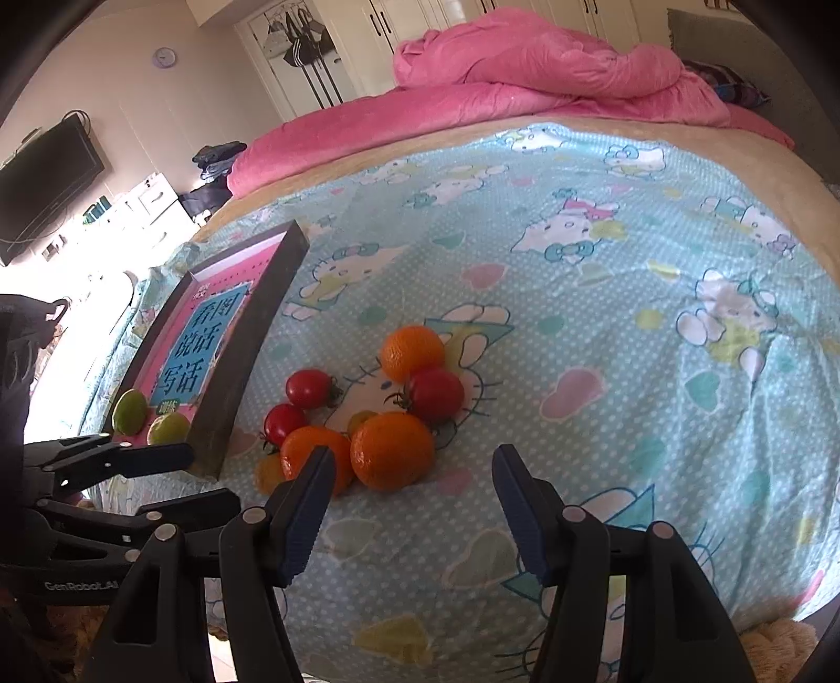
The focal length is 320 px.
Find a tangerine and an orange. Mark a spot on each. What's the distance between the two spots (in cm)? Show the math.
Tangerine: at (409, 349), depth ≈ 18.3 cm
Orange: at (392, 449), depth ≈ 14.7 cm
Offset in the image plane ≈ 4.9 cm
Depth offset = 18.3 - 14.7 = 3.6 cm
Straight-line distance = sqrt(offset in the image plane^2 + depth offset^2) = sqrt(4.9^2 + 3.6^2) = 6.1 cm
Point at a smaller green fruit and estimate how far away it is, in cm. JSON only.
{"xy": [170, 427], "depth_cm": 18.4}
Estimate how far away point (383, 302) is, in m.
0.249
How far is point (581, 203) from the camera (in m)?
0.255
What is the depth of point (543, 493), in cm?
8.6
